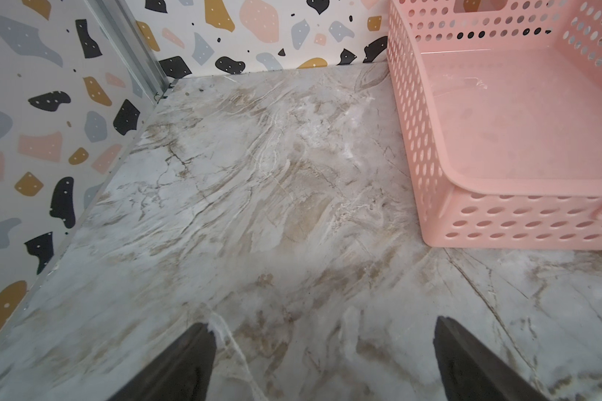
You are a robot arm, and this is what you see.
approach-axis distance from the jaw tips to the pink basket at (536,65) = 30 centimetres
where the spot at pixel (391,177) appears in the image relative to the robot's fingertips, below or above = above
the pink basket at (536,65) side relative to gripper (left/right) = right
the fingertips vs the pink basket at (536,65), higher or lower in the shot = lower
